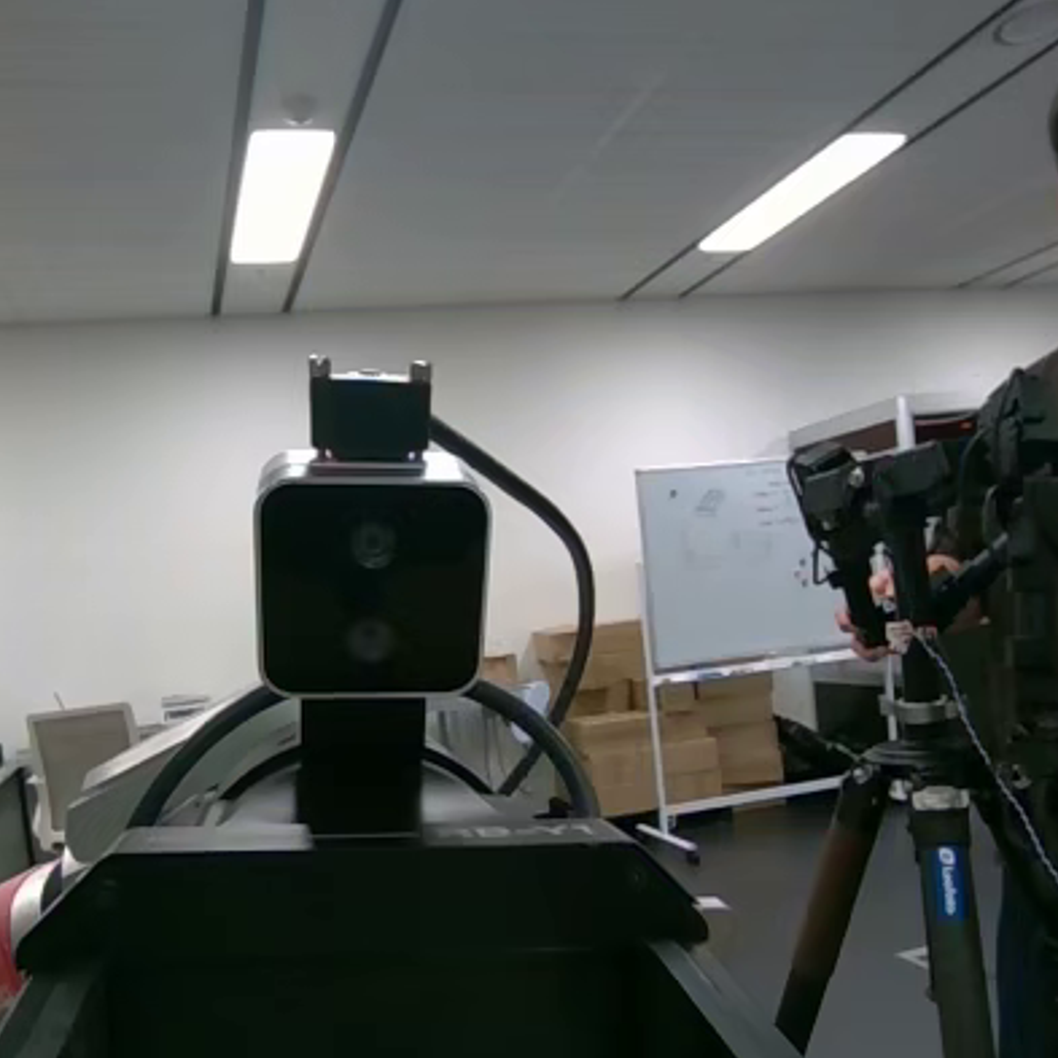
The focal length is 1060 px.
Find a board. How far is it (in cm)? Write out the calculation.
Position in the image: (717, 561)
Edges: (724, 465), (748, 660)
Apparent size = √((748 − 724)² + (660 − 465)²) = 196 px
Actual size ≈ 89.1 cm
Distance = focal length × actual size ÷ apparent size = 1060 × 89.1 ÷ 196 = 481.9 cm
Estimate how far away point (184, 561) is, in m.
4.979
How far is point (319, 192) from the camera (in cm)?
394.0
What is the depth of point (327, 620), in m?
0.186
